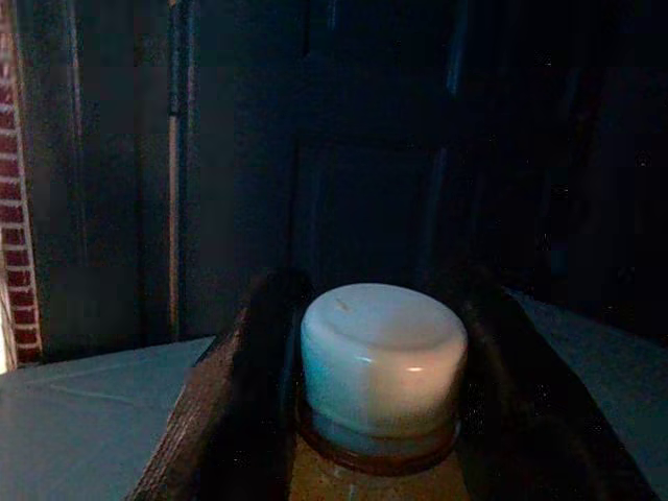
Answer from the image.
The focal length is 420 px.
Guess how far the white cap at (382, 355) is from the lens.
0.064 m.
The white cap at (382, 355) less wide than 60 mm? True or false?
True
